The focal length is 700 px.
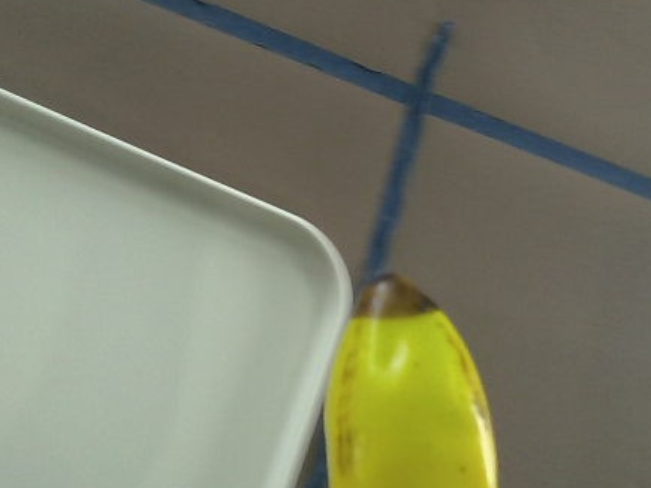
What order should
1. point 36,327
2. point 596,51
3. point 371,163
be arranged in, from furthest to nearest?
1. point 596,51
2. point 371,163
3. point 36,327

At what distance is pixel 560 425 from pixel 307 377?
0.123 metres

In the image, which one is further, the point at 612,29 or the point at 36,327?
the point at 612,29

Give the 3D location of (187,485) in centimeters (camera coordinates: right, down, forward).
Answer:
(-5.6, 9.9, 28.9)

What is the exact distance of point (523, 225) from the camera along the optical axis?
1.061 ft

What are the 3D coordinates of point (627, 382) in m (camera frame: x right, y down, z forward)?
(0.147, 0.067, 0.332)

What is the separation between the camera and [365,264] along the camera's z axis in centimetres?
31.0

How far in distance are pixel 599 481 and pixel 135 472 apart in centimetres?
21.1

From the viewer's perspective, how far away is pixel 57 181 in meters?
0.289

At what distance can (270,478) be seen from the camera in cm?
29.5

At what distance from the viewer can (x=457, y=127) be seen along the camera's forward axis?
32.0 centimetres

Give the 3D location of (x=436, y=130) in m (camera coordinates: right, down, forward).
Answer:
(0.051, -0.052, 0.318)

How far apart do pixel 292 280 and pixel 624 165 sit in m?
0.174

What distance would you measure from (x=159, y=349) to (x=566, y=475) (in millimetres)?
195

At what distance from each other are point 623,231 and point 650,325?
48 millimetres

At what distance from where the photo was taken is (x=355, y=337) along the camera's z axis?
12.0cm

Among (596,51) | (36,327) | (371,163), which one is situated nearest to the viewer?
(36,327)

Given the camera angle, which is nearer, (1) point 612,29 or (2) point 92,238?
(2) point 92,238

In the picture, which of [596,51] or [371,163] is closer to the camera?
[371,163]

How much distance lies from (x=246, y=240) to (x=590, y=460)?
19.2cm

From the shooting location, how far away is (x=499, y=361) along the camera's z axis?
12.52 inches

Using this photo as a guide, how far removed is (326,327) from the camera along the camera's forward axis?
301 mm

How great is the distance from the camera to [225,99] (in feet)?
0.997
